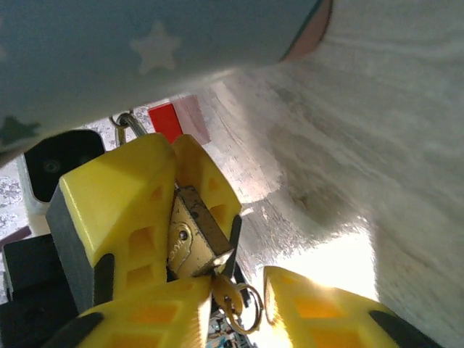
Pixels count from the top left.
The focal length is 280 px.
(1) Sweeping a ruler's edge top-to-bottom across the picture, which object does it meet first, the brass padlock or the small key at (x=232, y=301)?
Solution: The brass padlock.
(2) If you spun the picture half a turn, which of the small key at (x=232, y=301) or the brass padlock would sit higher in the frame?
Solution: The small key.
